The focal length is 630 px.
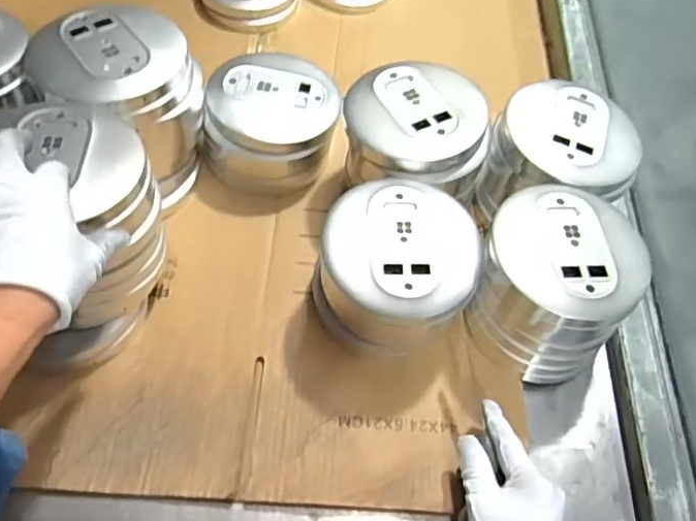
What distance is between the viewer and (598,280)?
487 mm

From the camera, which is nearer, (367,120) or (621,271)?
(621,271)

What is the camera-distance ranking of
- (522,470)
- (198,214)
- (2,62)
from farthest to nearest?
(198,214) → (2,62) → (522,470)

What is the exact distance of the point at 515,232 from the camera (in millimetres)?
510

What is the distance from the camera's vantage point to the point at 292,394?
0.547 metres

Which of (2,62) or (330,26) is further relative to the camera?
(330,26)

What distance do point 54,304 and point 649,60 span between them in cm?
71.3

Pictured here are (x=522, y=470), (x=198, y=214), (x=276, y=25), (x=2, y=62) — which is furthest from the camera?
(x=276, y=25)

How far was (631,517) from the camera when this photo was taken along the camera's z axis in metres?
0.515

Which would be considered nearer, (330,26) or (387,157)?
(387,157)

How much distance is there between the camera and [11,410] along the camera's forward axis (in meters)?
0.514

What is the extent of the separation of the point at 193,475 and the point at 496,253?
302mm

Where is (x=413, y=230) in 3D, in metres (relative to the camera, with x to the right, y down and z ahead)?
(0.054, -0.025, 0.517)

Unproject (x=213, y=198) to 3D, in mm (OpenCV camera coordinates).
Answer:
(-136, -63, 636)

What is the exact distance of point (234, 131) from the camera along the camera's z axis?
608mm

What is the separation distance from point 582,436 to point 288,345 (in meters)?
0.273

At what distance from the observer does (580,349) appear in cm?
54.1

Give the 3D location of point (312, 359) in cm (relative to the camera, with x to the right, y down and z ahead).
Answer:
(-3.2, 8.8, 56.2)

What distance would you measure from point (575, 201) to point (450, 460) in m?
0.241

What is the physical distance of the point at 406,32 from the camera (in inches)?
33.42

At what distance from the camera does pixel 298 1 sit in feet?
2.812

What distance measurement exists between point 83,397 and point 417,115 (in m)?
0.376

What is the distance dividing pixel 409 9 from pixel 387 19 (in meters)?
0.036
